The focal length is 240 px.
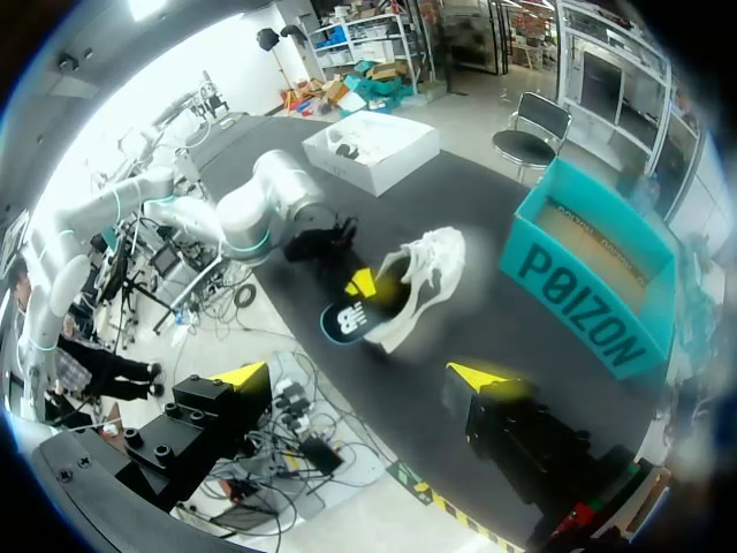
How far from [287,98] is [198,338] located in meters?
4.62

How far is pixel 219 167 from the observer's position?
46.87 inches

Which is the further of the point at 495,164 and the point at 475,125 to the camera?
the point at 475,125

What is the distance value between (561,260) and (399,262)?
27.8cm

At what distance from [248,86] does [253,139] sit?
141.13 inches

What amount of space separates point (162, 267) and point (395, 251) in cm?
198.5

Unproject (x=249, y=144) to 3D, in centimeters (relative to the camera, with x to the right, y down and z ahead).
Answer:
(-68.7, -83.5, 122.7)

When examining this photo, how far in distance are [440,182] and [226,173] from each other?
1.11m

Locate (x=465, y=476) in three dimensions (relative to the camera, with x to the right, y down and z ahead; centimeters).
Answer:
(17.7, 33.0, 27.9)

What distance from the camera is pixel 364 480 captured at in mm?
800

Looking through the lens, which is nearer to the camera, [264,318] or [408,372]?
[408,372]

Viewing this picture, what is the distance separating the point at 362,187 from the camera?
67.5 centimetres

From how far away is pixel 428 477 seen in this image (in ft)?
0.97

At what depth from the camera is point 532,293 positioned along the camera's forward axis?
15.65 inches

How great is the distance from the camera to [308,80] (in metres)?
3.71

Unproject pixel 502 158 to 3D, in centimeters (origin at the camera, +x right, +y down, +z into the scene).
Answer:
(125.8, -107.0, 168.9)

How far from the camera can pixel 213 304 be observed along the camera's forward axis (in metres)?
1.66

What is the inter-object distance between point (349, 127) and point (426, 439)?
0.98 metres

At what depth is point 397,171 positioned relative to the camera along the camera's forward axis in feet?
2.07

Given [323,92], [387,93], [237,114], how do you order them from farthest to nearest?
[323,92], [387,93], [237,114]

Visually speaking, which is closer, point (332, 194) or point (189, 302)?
point (332, 194)

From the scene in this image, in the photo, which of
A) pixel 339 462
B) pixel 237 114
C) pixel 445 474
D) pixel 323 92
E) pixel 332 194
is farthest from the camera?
pixel 323 92

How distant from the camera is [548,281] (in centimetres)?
34.0
